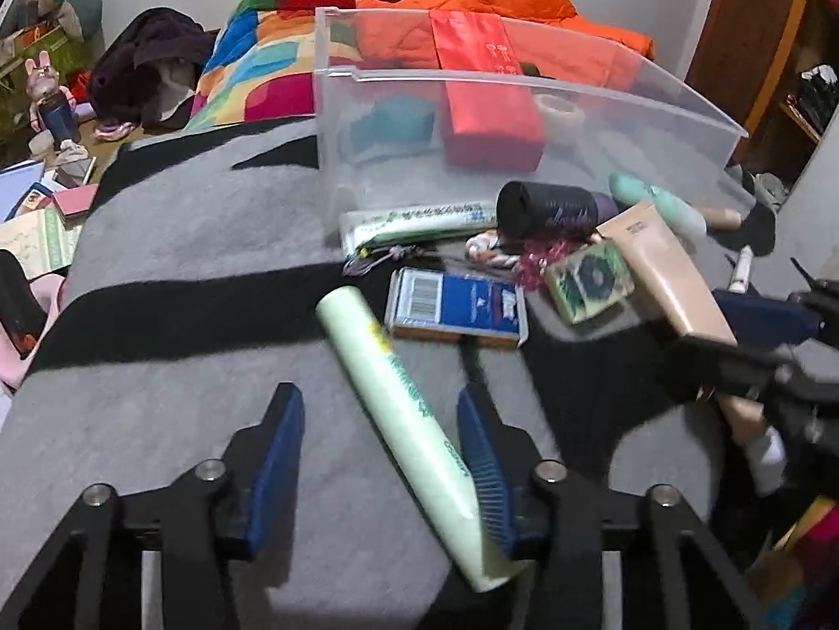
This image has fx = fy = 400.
**Is the beige tube at pixel (645, 241) closer to the left or right edge of the photo?
A: right
B: left**
A

**Should I tell a person facing the camera to turn to their left from the pale green tube at pixel (434, 471) to find the beige tube at pixel (645, 241)?
A: no
B: yes**
B

**If the photo were flipped upside down, which of the pale green tube at pixel (434, 471) or the beige tube at pixel (645, 241) would end up nearer the top edge?
A: the pale green tube
B: the beige tube**
A

**A robot must reject the incorrect claim about distance to the camera. Which does it reject: the pale green tube at pixel (434, 471) is nearer or the beige tube at pixel (645, 241) is nearer?
A: the pale green tube is nearer
B: the beige tube is nearer**
B

